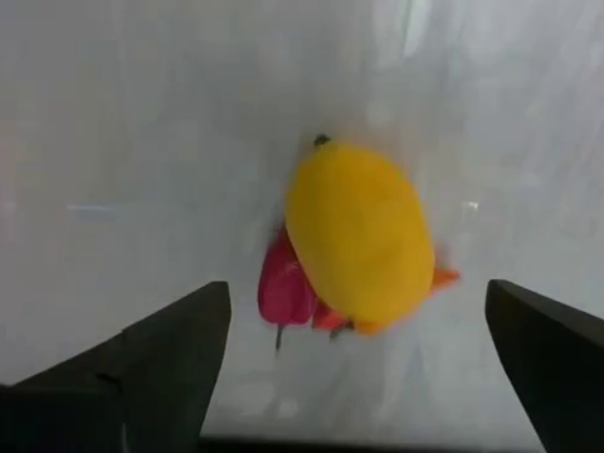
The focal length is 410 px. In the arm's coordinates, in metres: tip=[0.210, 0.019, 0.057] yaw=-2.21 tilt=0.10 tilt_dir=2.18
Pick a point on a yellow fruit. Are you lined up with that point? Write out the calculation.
Yellow fruit: pixel (356, 224)
Where the gripper would land: (356, 281)
Gap right in the picture ≈ -0.001 m
Gap up in the picture ≈ 0.015 m
Picture right, in the arm's axes = (cos(yaw), sin(yaw)) = (cos(-2.21), sin(-2.21)) = (-0.597, -0.803)
Picture up, in the arm's axes = (-sin(yaw), cos(yaw)) = (0.803, -0.597)
Move = gap right · picture right + gap up · picture up = -0.001 · (-0.597, -0.803) + 0.015 · (0.803, -0.597) = (0.013, -0.008) m
Goal = tip + move = (0.210, 0.019) + (0.013, -0.008) = (0.223, 0.011) m
Length of the move = √(0.013² + (-0.008)²) = 0.015 m
Lined up (within 0.02 m)? 0.015 < 0.02, so yes
